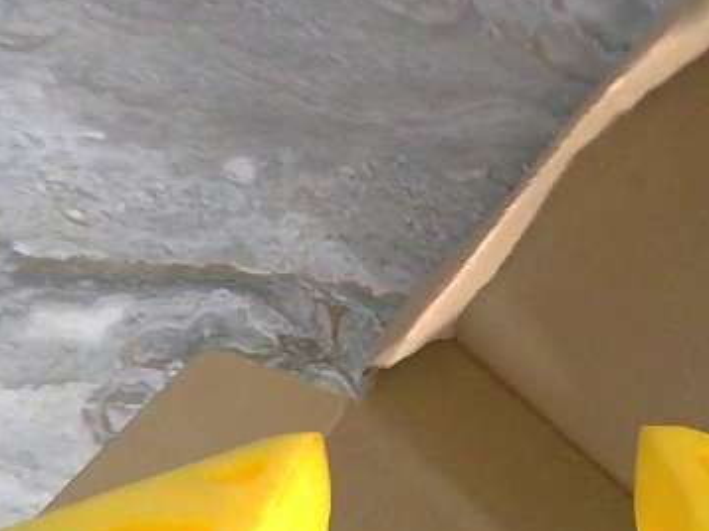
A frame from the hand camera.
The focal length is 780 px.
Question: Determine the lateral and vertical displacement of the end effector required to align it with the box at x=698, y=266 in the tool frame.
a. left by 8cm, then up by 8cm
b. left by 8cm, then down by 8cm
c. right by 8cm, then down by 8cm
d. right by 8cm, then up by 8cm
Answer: c

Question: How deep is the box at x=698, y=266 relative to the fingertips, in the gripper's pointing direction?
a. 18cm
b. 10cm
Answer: a

